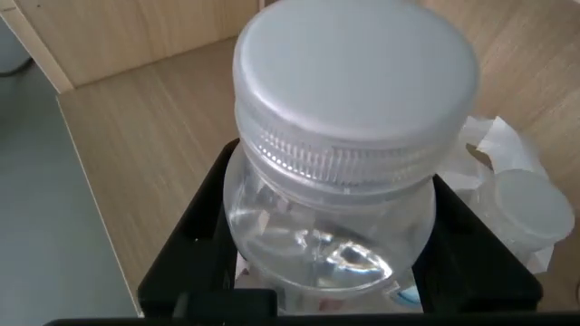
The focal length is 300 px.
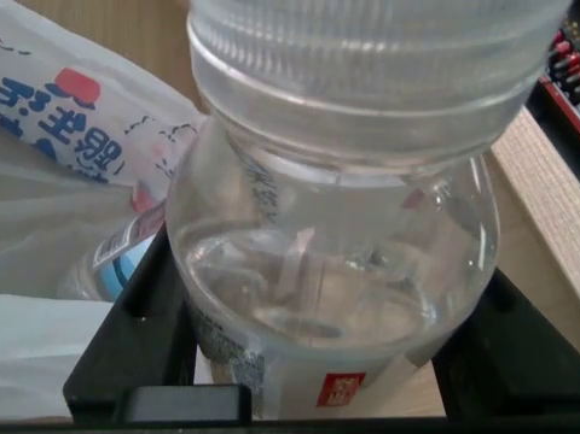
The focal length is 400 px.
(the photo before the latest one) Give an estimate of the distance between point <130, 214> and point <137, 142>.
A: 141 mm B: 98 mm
B
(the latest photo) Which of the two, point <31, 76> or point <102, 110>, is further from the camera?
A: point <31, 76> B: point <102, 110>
B
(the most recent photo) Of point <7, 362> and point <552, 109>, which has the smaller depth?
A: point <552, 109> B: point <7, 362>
B
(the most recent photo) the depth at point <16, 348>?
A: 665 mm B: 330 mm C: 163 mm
C
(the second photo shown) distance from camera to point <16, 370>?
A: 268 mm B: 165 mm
B
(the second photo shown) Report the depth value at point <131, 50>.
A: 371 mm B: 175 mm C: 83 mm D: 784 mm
A
